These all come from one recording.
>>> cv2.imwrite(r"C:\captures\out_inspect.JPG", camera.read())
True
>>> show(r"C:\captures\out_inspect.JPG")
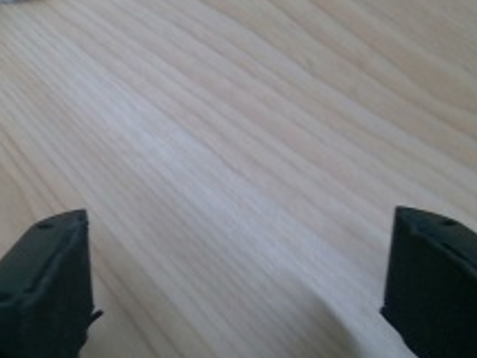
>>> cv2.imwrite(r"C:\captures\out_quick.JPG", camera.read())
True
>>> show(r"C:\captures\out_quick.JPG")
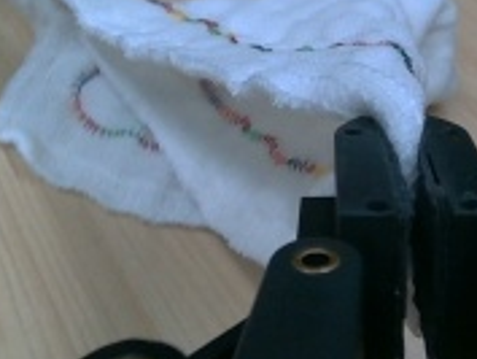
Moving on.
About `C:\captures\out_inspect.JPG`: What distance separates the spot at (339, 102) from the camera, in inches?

The camera sees the spot at (339, 102) at a depth of 6.0 inches.

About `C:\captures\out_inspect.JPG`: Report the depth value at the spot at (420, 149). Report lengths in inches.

Looking through the camera, the spot at (420, 149) is about 5.8 inches away.

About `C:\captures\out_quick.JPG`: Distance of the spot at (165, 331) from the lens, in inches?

In camera coordinates, the spot at (165, 331) has a depth of 7.9 inches.

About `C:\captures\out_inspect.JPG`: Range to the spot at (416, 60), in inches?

The camera is separated from the spot at (416, 60) by 6.6 inches.

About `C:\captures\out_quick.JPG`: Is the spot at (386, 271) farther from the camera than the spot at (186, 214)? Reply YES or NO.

NO

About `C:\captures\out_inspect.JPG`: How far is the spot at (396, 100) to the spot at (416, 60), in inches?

Going straight from the spot at (396, 100) to the spot at (416, 60) covers 0.8 inches.

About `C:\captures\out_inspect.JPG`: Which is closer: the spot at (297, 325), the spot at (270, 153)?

Between the spot at (297, 325) and the spot at (270, 153), the lens is nearest to the spot at (297, 325).

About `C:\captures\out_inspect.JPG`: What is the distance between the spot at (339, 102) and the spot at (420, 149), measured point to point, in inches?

A straight line from the spot at (339, 102) to the spot at (420, 149) would be 1.1 inches long.

